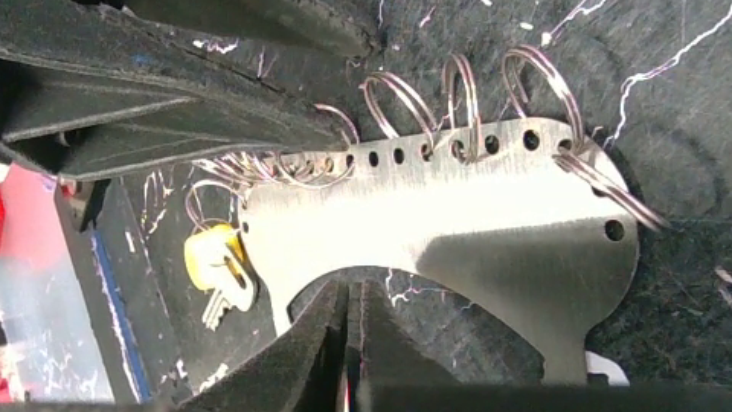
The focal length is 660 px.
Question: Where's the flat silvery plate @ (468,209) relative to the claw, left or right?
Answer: The flat silvery plate @ (468,209)? right.

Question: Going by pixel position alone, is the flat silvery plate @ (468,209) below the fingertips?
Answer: No.

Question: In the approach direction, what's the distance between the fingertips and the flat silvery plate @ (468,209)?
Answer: Around 1.4 centimetres forward.

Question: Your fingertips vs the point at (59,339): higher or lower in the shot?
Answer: In the shot, the fingertips appear higher than the point at (59,339).

